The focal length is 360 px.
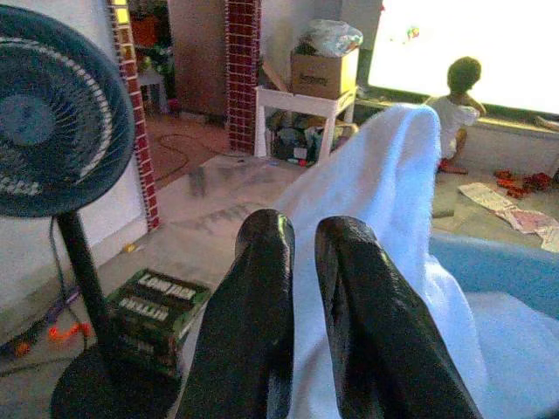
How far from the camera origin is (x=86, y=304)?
75.1 centimetres

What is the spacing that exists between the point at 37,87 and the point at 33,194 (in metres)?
0.149

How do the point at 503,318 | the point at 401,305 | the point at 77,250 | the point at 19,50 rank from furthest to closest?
the point at 77,250
the point at 19,50
the point at 503,318
the point at 401,305

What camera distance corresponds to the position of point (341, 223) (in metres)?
0.089

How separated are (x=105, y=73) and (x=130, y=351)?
0.711 metres

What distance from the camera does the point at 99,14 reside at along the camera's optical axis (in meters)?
1.002

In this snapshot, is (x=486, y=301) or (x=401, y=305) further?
(x=486, y=301)

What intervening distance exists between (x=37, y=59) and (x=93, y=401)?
30.51 inches

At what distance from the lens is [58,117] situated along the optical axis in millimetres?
504

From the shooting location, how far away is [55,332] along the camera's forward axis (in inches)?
39.47

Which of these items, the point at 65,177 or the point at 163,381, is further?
the point at 163,381

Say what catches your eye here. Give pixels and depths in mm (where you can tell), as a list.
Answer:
- white cloth (394, 201)
- standing fan (51, 113): 498 mm
- white side table (302, 100)
- cardboard box (323, 74)
- seated person (458, 95)

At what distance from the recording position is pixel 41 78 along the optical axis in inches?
18.84

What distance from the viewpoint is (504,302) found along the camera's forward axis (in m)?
0.319

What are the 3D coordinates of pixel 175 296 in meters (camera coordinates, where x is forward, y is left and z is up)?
(0.965, 0.294, -0.232)

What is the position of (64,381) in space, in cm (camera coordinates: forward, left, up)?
(88.2, 54.8, -42.5)

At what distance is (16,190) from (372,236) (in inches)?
22.66

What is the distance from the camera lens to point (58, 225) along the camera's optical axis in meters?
0.649
